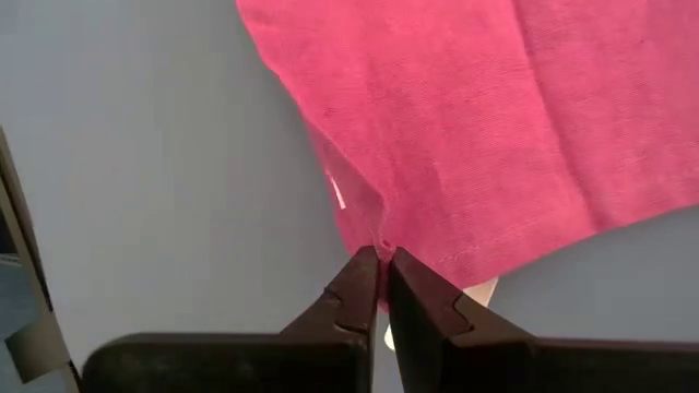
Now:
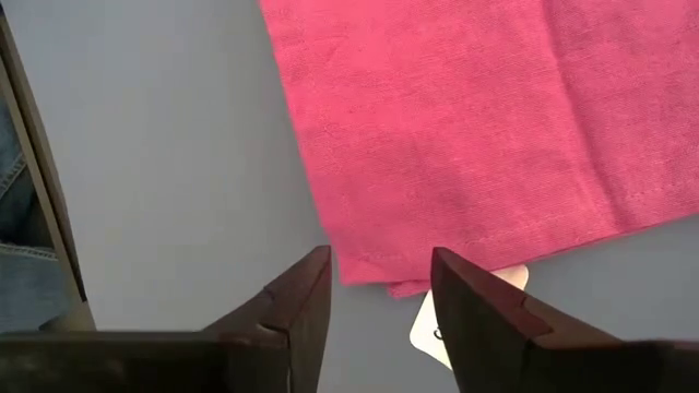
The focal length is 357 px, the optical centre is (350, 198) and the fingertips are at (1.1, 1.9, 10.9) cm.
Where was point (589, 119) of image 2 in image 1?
[563, 118]
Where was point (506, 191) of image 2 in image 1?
[489, 195]
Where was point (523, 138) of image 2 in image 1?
[502, 137]
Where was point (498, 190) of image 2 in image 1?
[482, 194]
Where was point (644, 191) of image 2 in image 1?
[619, 191]
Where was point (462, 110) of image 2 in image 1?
[440, 110]
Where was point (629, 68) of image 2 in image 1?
[598, 66]
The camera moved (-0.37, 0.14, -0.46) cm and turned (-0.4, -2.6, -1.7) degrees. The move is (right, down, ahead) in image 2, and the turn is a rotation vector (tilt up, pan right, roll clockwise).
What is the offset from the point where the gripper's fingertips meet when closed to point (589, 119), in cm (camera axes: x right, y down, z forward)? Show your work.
In image 1: (563, 118)
Lens distortion: small
Corrected for the turn = (563, 118) rotated by (0.4, 2.6, 1.7) degrees = (588, 120)
Disparity in x = 588 - 589 = -1 px, too small to triangulate
Depth ~ 13.8 cm
Right of the camera ~ 9.4 cm
Down from the camera ~ -3.1 cm
From the fingertips = (right, down, depth) - fingertips = (9.4, -3.1, 13.8) - (1.1, 1.9, 10.9) = (8.3, -5.0, 2.9) cm
Would the fingertips close on that exact spot? no
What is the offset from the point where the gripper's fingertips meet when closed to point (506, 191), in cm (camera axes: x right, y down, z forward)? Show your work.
In image 1: (489, 195)
Lens distortion: small
Corrected for the turn = (489, 195) rotated by (0.4, 2.6, 1.7) degrees = (508, 197)
Disparity in y = 197 - 191 = 6 px, too small to triangulate
Depth ~ 14.3 cm
Right of the camera = (x - centre x) * depth / focal length = (506 - 350) * 14.3 / 357 = 6.2 cm
Down from the camera = (y - centre y) * depth / focal length = (191 - 198) * 14.3 / 357 = -0.3 cm
From the fingertips = (right, down, depth) - fingertips = (6.2, -0.3, 14.3) - (1.1, 1.9, 10.9) = (5.1, -2.2, 3.4) cm
Would the fingertips close on that exact spot? no
